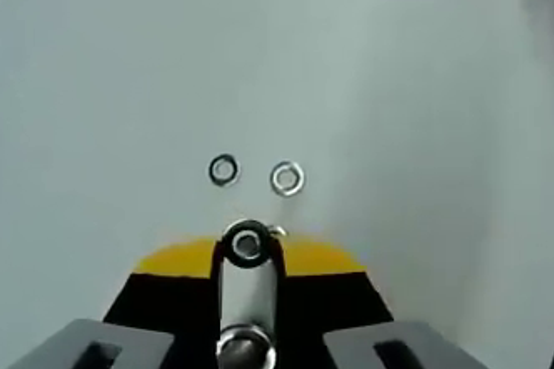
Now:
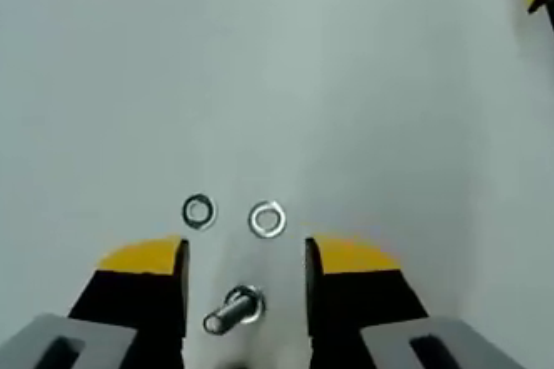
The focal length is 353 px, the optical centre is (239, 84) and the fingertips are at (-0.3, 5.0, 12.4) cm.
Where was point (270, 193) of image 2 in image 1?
[290, 156]
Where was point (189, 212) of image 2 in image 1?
[215, 171]
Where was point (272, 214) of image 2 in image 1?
[292, 174]
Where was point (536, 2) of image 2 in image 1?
out of view
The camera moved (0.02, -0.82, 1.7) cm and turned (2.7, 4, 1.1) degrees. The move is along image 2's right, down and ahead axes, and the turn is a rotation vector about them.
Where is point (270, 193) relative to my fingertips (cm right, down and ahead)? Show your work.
In image 1: (290, 156)
Lens distortion: too large to triangulate
Estimated depth ≈ 18.0 cm
Right of the camera ≈ 1.6 cm
Down from the camera ≈ 5.8 cm
Offset = (right, down, depth) − fingertips = (1.6, 5.8, 18.0) − (-0.3, 5.0, 12.4) = (1.9, 0.8, 5.6) cm
Between the fingers? no
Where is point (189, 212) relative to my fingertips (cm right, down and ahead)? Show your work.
In image 1: (215, 171)
Lens distortion: too large to triangulate
Estimated depth ≈ 18.4 cm
Right of the camera ≈ -2.8 cm
Down from the camera ≈ 7.1 cm
Offset = (right, down, depth) − fingertips = (-2.8, 7.1, 18.4) − (-0.3, 5.0, 12.4) = (-2.5, 2.1, 6.0) cm
Between the fingers? no
